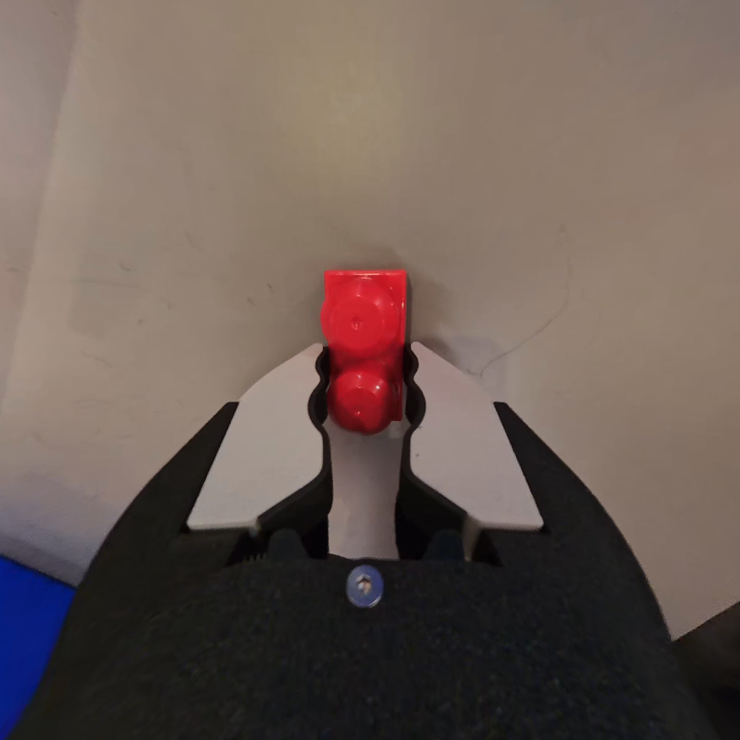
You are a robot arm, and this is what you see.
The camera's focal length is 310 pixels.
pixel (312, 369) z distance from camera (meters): 0.108
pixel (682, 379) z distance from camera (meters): 0.141
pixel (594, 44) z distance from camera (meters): 0.106
